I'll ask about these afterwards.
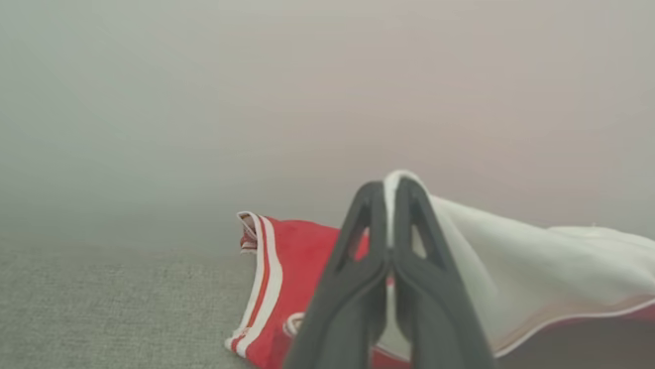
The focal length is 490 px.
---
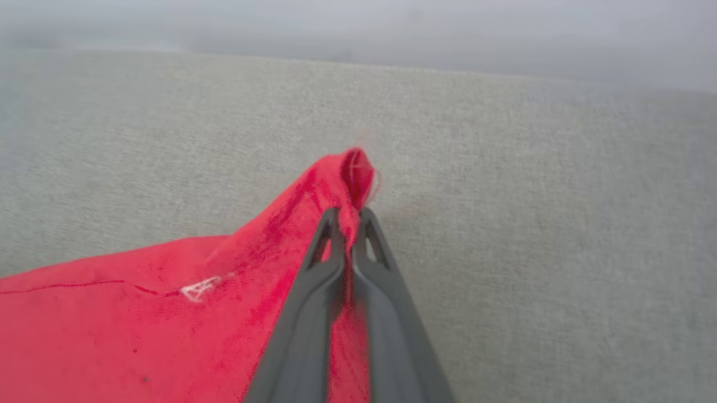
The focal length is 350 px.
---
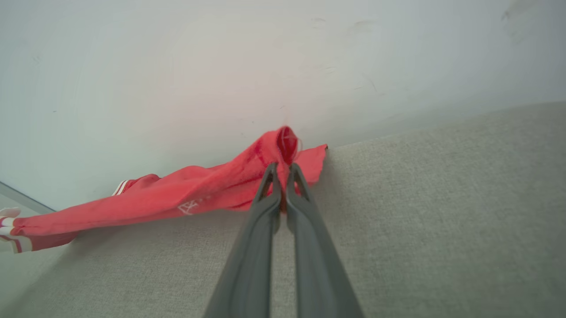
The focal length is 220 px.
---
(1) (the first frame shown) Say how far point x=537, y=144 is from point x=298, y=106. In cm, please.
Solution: It comes to 24.5 cm.
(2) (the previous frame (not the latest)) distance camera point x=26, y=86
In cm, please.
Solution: 32.0 cm or so.
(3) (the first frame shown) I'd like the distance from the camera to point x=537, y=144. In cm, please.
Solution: Around 47.4 cm.
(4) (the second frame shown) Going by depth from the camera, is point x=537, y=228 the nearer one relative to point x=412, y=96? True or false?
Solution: true
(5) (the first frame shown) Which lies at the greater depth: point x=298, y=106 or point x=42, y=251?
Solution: Point x=298, y=106, I'd say.
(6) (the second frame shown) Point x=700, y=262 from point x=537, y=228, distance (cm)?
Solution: roughly 8.7 cm
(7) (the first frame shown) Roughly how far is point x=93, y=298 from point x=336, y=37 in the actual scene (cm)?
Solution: roughly 25.8 cm
